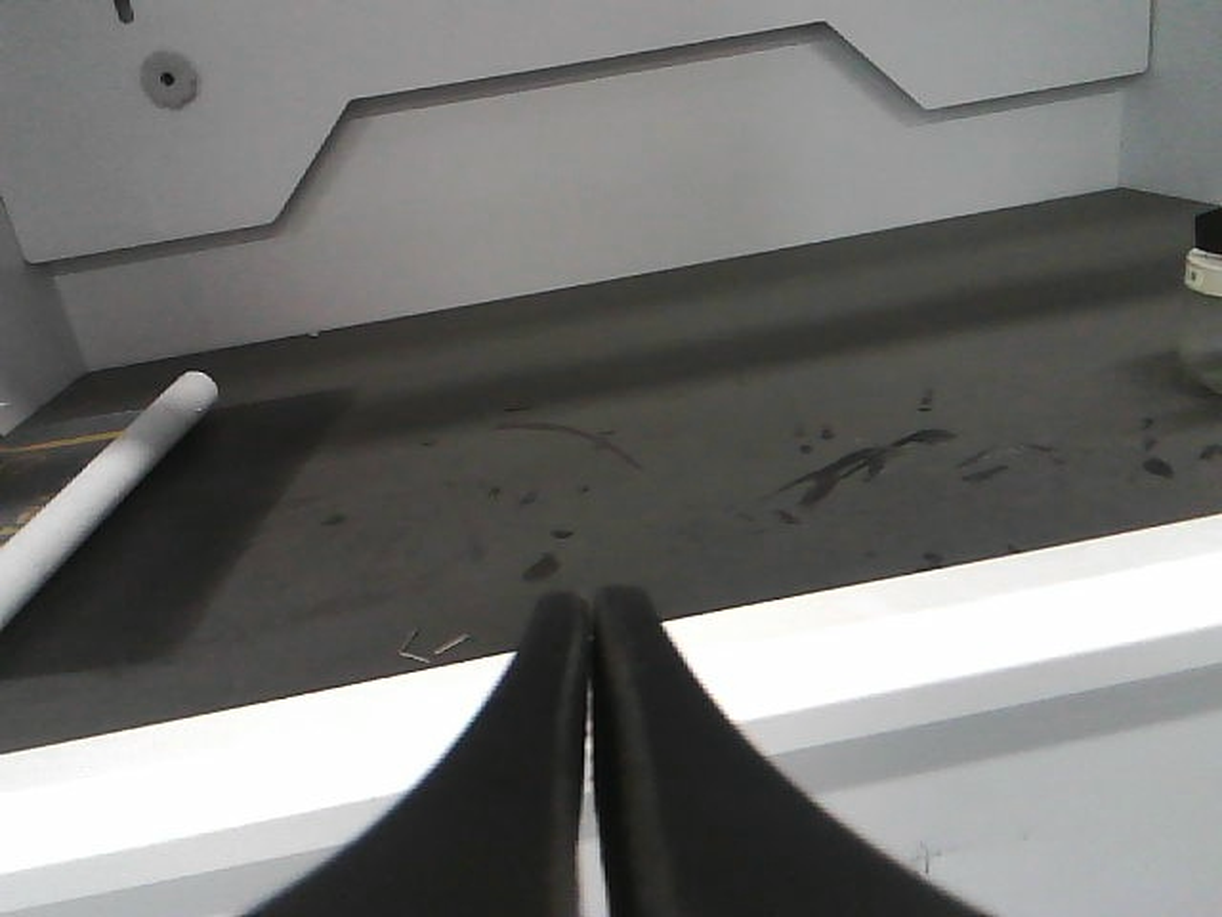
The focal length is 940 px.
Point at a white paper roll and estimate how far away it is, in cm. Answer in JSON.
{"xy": [105, 488], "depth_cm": 63.7}
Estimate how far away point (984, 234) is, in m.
1.026
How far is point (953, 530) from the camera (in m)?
0.477
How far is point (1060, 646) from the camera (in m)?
0.366
